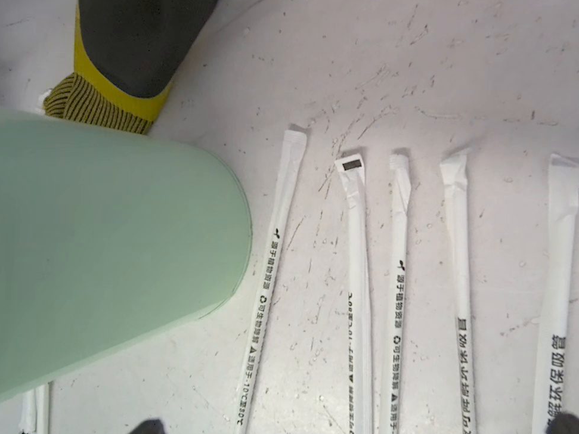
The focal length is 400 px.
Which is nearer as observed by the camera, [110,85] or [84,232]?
[84,232]

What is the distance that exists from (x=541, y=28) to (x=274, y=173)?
0.157 metres

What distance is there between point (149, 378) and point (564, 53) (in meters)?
0.300

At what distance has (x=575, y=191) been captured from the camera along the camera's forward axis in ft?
0.552

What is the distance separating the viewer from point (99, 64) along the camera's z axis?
0.882 feet

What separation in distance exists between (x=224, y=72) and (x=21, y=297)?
0.165 metres

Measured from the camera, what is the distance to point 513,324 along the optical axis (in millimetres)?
186

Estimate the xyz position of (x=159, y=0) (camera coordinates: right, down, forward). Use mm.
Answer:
(-75, -121, 255)

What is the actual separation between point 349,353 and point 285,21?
7.08 inches

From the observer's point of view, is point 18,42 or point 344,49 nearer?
point 344,49

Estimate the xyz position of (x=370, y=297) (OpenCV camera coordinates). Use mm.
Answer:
(46, 41, 216)

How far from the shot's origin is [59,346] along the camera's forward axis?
14.7cm

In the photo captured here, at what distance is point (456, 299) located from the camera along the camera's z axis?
0.193 metres

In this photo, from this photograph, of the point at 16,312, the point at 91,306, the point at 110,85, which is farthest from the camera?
the point at 110,85

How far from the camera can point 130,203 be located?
0.171 meters

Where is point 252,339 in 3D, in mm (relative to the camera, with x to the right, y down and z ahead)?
(-19, 67, 242)

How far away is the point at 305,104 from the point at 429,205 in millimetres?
89

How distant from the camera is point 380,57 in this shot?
0.212m

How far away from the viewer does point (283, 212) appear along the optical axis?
0.774 ft

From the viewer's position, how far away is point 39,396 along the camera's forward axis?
31.8 centimetres

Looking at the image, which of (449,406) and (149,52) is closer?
(449,406)

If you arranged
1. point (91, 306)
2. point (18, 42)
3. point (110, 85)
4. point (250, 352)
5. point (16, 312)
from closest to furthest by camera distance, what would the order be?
point (16, 312), point (91, 306), point (250, 352), point (110, 85), point (18, 42)

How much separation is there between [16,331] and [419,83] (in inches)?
7.47
